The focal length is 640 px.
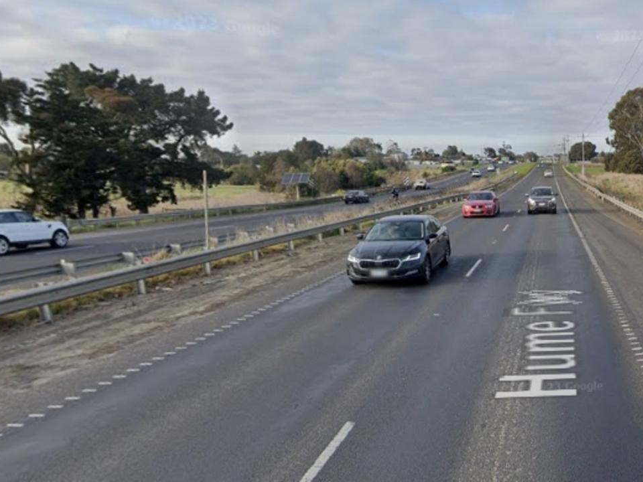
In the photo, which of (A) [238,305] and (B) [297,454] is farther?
(A) [238,305]

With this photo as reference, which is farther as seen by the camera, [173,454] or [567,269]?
[567,269]

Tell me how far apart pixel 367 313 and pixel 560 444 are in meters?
5.58

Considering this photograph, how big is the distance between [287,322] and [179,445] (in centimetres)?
480

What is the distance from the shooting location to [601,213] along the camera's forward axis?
35861 millimetres

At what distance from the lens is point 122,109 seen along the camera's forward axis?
156 feet

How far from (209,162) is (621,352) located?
51.2 m

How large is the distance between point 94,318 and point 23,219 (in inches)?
603

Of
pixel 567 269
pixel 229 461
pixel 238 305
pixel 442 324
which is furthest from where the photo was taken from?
pixel 567 269

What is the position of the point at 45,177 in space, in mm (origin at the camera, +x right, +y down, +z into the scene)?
(-16771, -3841, 38995)

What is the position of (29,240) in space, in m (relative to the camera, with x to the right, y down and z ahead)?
(-11.08, -0.01, 24.35)

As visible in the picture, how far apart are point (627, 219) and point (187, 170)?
3197 cm

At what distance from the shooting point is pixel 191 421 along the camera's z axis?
5.87 meters

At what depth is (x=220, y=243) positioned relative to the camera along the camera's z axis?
2126cm

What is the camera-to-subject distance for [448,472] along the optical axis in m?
4.66

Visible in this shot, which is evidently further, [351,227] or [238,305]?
[351,227]

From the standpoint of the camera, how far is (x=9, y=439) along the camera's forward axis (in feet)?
18.4

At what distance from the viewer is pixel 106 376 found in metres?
7.43

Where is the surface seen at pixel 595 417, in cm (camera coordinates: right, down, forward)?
(242, 156, 563)

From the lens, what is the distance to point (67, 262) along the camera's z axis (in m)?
12.5

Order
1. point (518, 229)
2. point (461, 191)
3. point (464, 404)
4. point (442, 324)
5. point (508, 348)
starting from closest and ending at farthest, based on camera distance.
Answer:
point (464, 404), point (508, 348), point (442, 324), point (518, 229), point (461, 191)

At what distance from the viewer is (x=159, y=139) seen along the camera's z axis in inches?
1982

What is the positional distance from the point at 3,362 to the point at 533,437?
6585 millimetres
